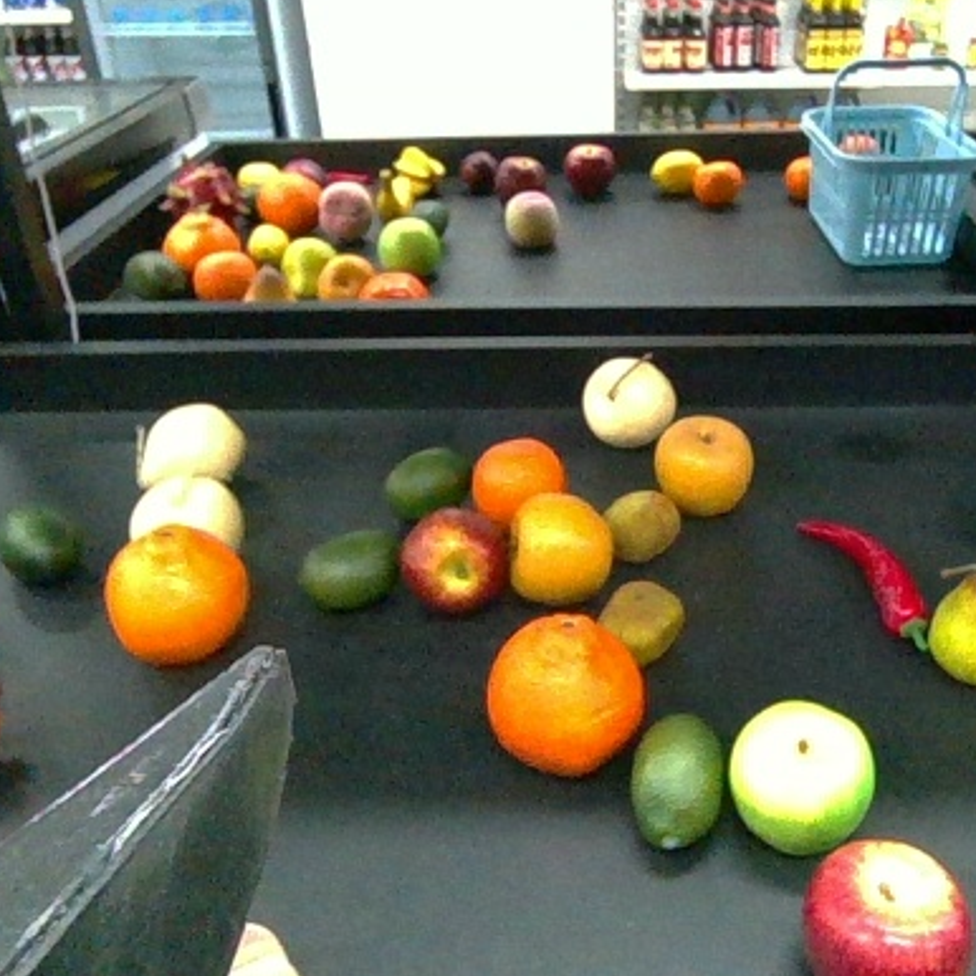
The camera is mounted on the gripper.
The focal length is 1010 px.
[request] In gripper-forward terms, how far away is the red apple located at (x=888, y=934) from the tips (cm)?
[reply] 22.1 cm.
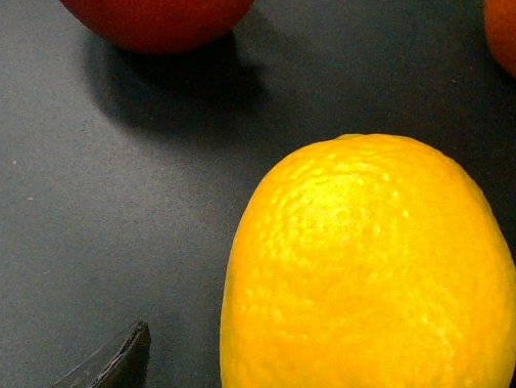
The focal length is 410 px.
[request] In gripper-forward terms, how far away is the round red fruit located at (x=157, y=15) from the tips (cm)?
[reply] 6.6 cm.
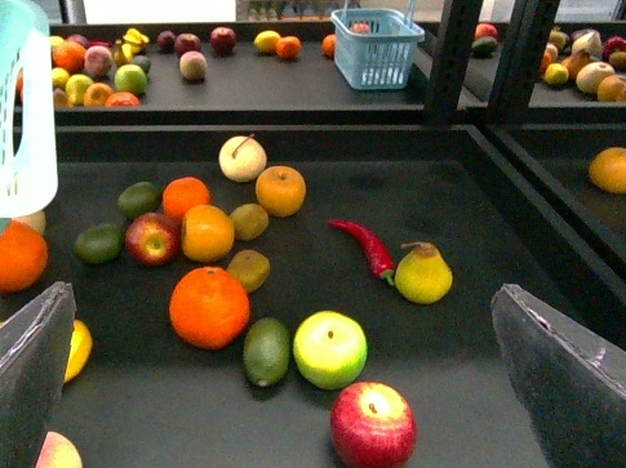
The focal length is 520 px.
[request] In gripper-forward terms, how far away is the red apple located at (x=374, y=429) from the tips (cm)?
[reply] 22.1 cm.
